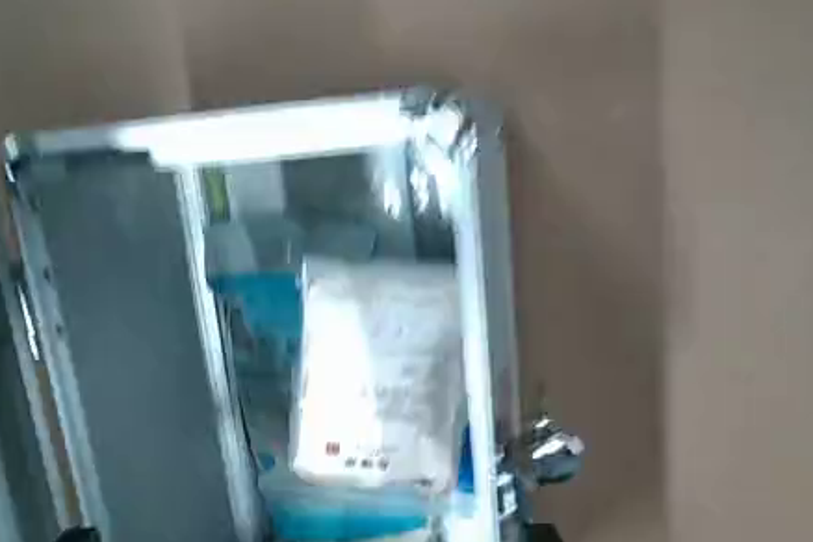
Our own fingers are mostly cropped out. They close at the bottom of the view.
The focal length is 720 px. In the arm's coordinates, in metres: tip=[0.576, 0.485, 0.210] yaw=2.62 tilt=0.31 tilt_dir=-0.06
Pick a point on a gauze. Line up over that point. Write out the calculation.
Gauze: pixel (377, 372)
Going straight down, the gripper lands at: (435, 333)
Gap right in the picture ≈ -0.022 m
Gap up in the picture ≈ -0.017 m
Picture right, in the arm's axes = (cos(yaw), sin(yaw)) = (cos(2.62), sin(2.62)) = (-0.867, 0.498)
Picture up, in the arm's axes = (-sin(yaw), cos(yaw)) = (-0.498, -0.867)
Move = gap right × picture right + gap up × picture up = -0.022 × (-0.867, 0.498) + (-0.017) × (-0.498, -0.867) = (0.028, 0.004) m
Target = tip + move = (0.576, 0.485) + (0.028, 0.004) = (0.604, 0.489) m
Distance to move = √(0.028² + 0.004²) = 0.028 m
Lined up before the move (within 0.02 m)? 0.028 ≥ 0.02, so no
